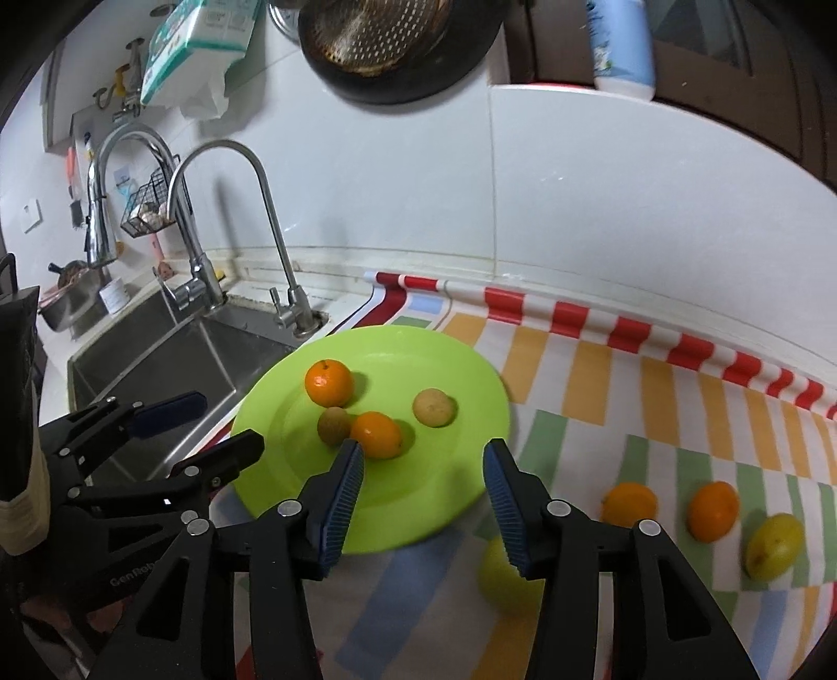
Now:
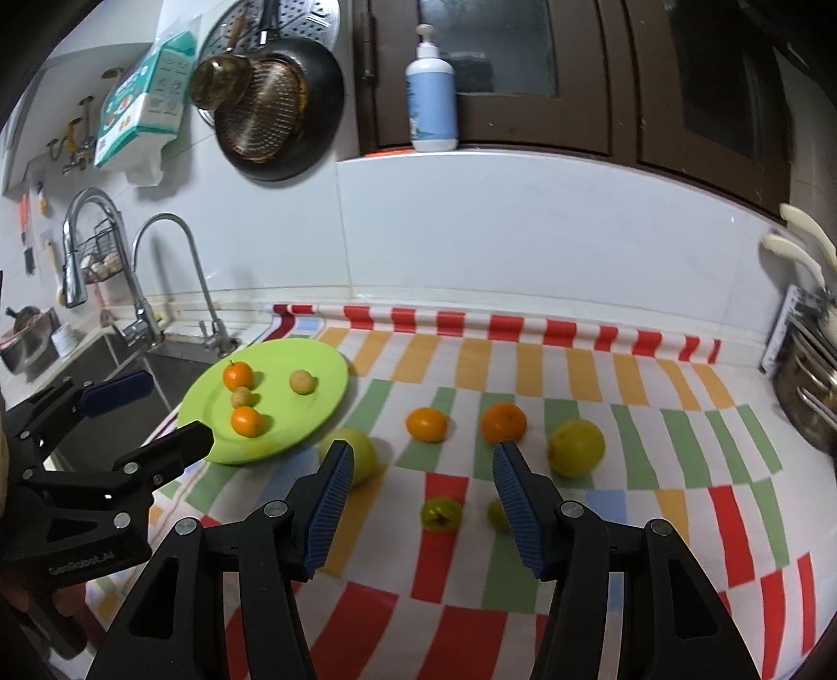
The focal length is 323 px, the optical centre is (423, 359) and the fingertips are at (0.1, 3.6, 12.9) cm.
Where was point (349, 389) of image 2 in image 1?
[513, 429]
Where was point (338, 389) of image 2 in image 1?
[495, 426]
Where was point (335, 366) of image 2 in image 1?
[485, 388]
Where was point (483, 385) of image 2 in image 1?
[677, 437]
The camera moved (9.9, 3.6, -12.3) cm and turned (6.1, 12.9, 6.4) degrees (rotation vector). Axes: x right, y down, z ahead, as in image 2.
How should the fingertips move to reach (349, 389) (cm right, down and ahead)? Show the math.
In image 1: (513, 429)
Lens distortion: small
Corrected for the turn = (513, 429) rotated by (-6.1, -12.9, -6.4) degrees = (448, 456)
Parallax in x = 448 - 349 = 99 px
Pixels from centre = 448 - 423 = 25 px
Depth = (focal length × move right - pixels from centre × move ahead) / parallax = (323 × 9.9 - 25 × (-12.3)) / 99 = (3197.7 - (-307.5)) / 99 = 3505.2 / 99 = 35.4 cm
Right of the camera = (x - centre x) × depth / focal length = (349 - 423) × 35.4 / 323 = -8.1 cm
Down from the camera = (y - centre y) × depth / focal length = (389 - 359) × 35.4 / 323 = 3.3 cm
From the fingertips = (right, down, depth) - fingertips = (-8.1, 3.3, 35.4) - (0.1, 3.6, 12.9) = (-8.2, -0.3, 22.5) cm
If I closed now, would that point be between the fingertips? no
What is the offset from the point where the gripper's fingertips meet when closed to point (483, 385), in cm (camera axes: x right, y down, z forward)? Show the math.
In image 1: (677, 437)
Lens distortion: too large to triangulate
Depth by eye ≈ 35.7 cm
Right of the camera ≈ 6.8 cm
Down from the camera ≈ 2.9 cm
From the fingertips = (right, down, depth) - fingertips = (6.8, 2.9, 35.7) - (0.1, 3.6, 12.9) = (6.7, -0.7, 22.8) cm
If I closed now, would that point be between the fingertips? no
